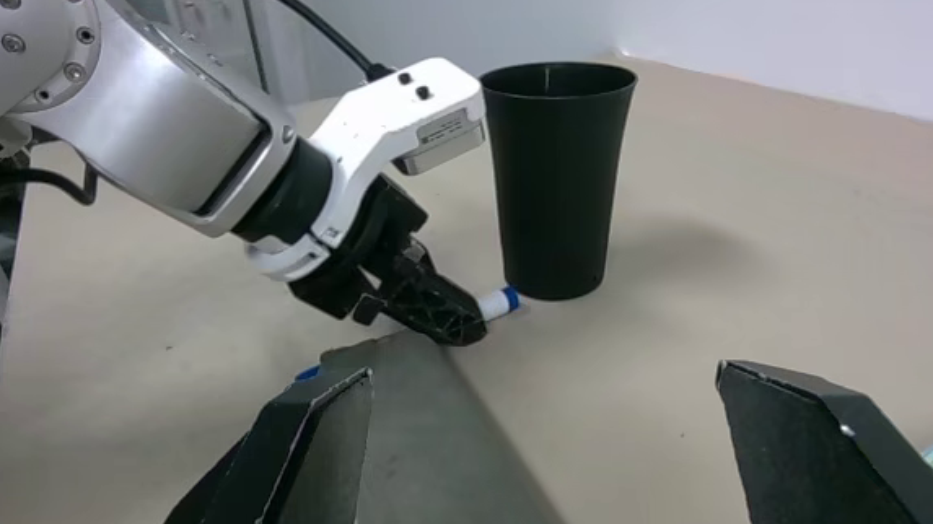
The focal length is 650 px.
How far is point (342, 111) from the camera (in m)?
0.267
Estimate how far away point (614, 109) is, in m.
0.290
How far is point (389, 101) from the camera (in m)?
0.257
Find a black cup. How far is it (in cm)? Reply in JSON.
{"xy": [538, 165], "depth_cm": 30.3}
